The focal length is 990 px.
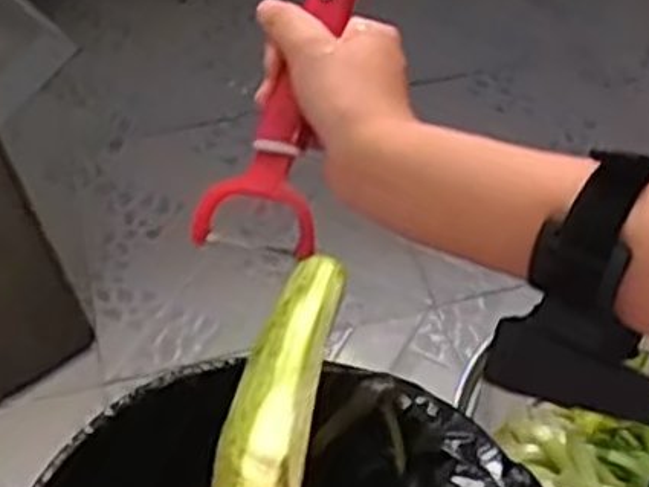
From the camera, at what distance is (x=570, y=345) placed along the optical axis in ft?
1.30

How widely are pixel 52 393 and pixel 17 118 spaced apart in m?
0.37

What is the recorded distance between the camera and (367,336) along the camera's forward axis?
882 millimetres

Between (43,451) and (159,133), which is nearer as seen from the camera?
(43,451)

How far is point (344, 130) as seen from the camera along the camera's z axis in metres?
0.43

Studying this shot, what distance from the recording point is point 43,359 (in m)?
0.84

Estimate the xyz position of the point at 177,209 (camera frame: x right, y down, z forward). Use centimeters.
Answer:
(-14.5, -3.3, 97.7)

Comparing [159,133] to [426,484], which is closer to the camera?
[426,484]

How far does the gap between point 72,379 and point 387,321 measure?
276 mm

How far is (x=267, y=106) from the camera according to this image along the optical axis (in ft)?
1.55

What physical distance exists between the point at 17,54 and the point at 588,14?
26.46 inches

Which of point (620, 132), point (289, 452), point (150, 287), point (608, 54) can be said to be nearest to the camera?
point (289, 452)

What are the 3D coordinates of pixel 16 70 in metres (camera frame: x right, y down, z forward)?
(-0.342, -0.191, 1.089)

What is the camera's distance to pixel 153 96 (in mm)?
1075

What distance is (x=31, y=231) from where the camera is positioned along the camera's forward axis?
2.699ft

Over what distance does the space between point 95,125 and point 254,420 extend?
0.80 metres

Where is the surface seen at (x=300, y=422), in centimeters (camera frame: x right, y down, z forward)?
(-0.8, 5.8, 32.5)

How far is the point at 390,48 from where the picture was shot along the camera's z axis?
0.46m

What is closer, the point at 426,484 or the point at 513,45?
the point at 426,484

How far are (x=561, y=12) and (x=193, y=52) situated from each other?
44.6 cm

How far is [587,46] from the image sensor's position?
113.5cm

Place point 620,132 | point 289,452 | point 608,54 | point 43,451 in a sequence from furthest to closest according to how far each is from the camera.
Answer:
point 608,54
point 620,132
point 43,451
point 289,452

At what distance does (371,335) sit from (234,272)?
0.472 ft
